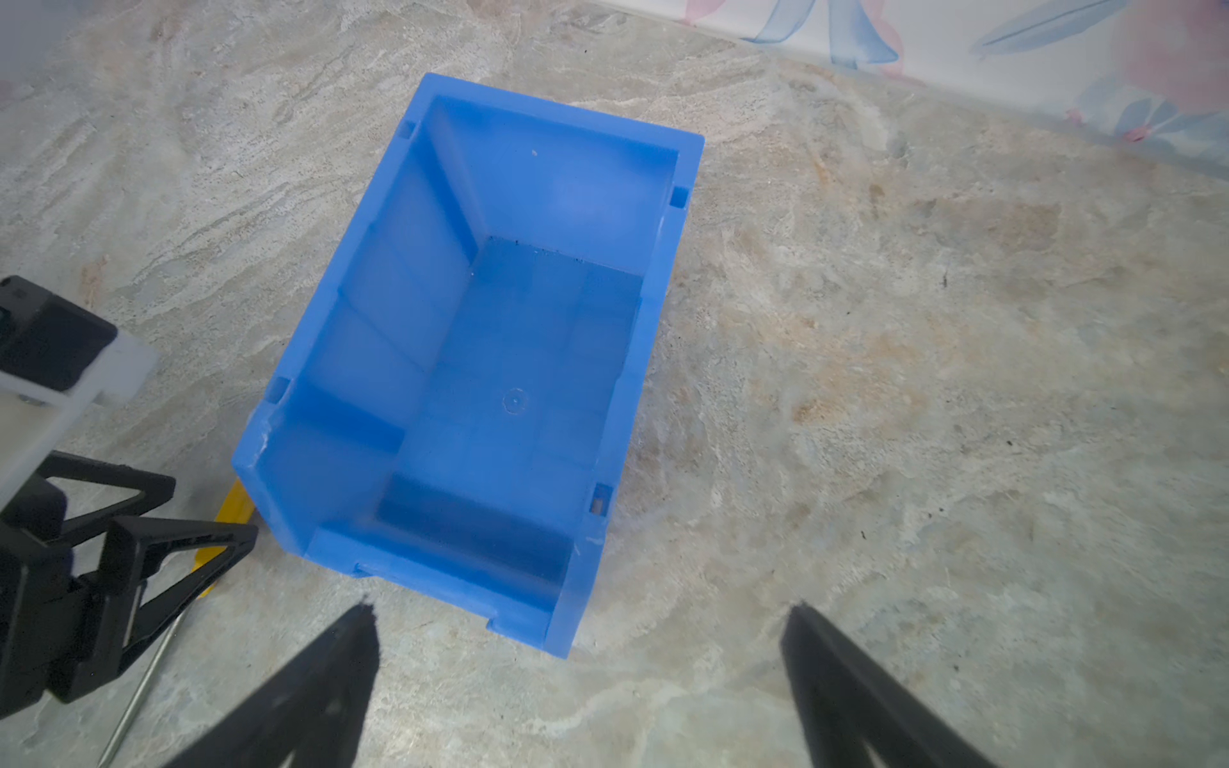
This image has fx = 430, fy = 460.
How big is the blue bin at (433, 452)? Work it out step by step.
Real size ≈ 24.0 cm
Opposite edges: (397, 583), (525, 96)
Apparent size = sqrt((525 - 397)^2 + (583 - 96)^2) = 504 px
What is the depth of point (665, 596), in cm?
25.7
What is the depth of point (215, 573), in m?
0.240
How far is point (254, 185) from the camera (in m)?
0.353
